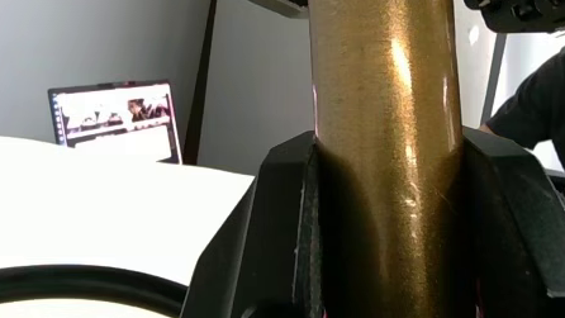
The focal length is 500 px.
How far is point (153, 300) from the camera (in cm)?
12.4
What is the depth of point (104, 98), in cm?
103.0
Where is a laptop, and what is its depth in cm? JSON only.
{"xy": [105, 118], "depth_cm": 102.9}
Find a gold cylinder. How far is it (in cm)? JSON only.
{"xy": [398, 267], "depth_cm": 7.5}
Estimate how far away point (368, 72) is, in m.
0.080
